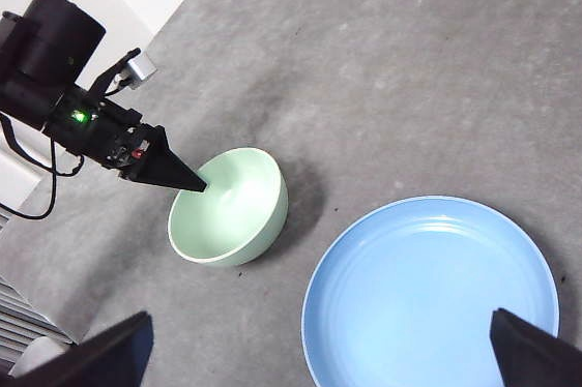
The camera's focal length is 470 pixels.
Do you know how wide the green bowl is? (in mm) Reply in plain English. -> I'd estimate 133 millimetres.
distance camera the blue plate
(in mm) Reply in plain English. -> Depth: 374 millimetres.
